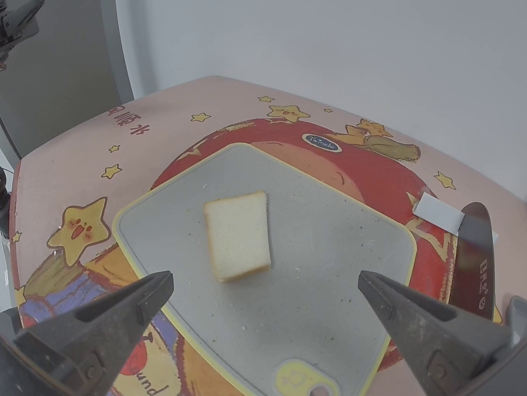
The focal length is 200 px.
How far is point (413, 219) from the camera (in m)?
0.195
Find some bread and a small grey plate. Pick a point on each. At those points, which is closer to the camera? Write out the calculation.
Bread: pixel (236, 222), depth ≈ 17.6 cm
Small grey plate: pixel (304, 313), depth ≈ 12.6 cm
Depths: 12.6 < 17.6
Closer: small grey plate
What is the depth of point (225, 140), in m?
0.286
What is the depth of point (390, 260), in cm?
15.7
